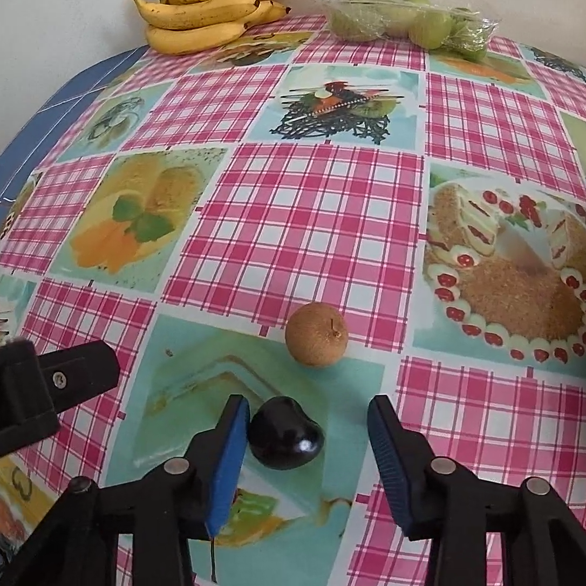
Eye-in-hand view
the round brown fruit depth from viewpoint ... 12.0 centimetres
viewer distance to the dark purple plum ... 11.0 centimetres
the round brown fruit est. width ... 2.4 centimetres
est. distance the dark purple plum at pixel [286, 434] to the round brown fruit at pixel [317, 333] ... 3.8 centimetres
